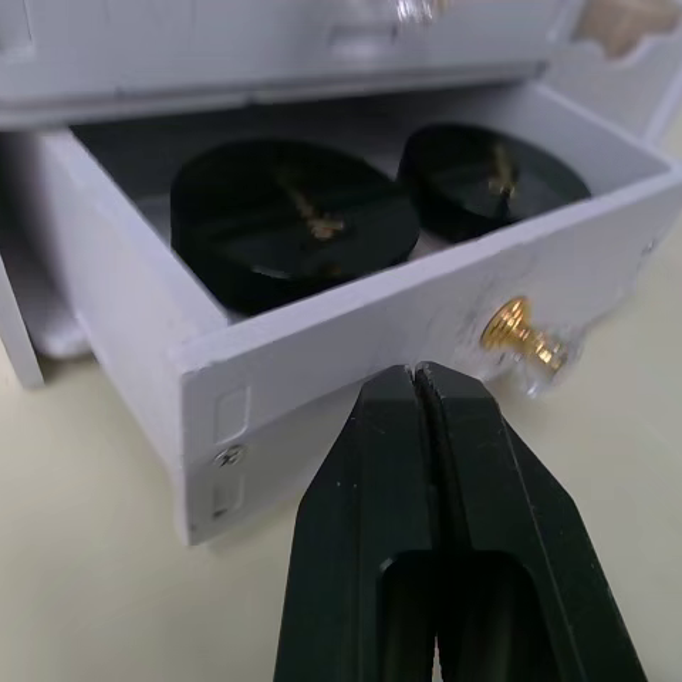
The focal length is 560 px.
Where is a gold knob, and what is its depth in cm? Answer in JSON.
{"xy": [510, 330], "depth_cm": 11.7}
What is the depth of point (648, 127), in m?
0.245
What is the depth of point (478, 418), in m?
0.075
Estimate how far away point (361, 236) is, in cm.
11.8
